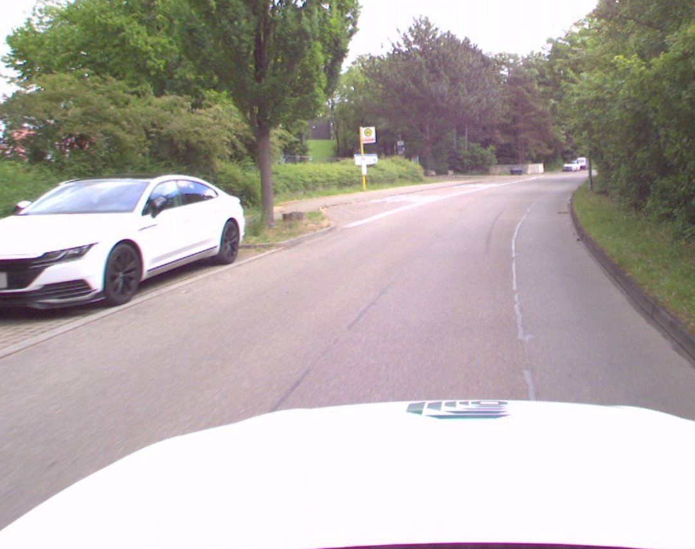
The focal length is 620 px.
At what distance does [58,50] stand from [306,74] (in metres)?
13.6

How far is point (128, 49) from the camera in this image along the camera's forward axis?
21.2 m

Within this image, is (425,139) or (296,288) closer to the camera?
(296,288)

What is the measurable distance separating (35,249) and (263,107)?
772cm

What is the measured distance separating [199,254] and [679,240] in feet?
24.6

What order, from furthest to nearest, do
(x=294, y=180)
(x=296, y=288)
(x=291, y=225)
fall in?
(x=294, y=180)
(x=291, y=225)
(x=296, y=288)

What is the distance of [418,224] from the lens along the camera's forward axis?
1607 cm

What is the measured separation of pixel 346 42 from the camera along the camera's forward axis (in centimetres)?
1344

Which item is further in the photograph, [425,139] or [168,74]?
[425,139]

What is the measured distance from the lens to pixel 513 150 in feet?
235

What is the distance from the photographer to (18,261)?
22.5 feet

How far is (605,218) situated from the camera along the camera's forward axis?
42.3 ft

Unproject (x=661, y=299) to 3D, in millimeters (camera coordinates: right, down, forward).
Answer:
(3156, 267, 5984)

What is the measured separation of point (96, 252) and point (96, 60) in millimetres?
20083

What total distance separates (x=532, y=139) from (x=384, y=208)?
49.4 metres

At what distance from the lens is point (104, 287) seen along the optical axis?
23.3ft

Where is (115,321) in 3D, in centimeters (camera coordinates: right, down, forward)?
(-225, 41, 684)

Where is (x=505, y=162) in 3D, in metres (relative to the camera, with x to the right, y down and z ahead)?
(18.81, -13.04, 71.43)

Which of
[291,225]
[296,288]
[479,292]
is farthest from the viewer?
[291,225]

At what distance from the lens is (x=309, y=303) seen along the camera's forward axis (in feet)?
24.0

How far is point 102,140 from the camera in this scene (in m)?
13.3

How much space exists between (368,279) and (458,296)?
1604 millimetres

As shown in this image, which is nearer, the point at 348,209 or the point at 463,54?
the point at 348,209
